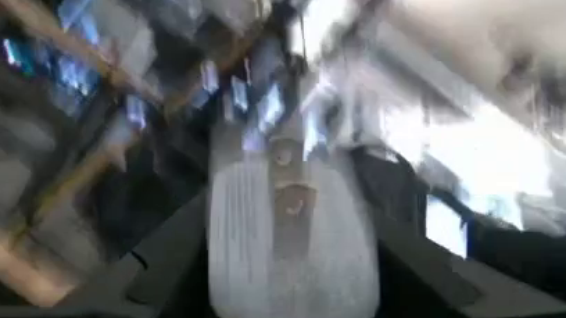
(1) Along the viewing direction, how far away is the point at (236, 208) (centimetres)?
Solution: 8.0
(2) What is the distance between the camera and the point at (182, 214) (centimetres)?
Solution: 9.0
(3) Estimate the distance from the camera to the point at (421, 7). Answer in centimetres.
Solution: 249.6
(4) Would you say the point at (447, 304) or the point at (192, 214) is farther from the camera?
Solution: point at (192, 214)
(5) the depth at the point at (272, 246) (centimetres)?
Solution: 7.6
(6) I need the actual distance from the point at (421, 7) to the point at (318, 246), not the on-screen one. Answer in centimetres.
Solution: 266.5
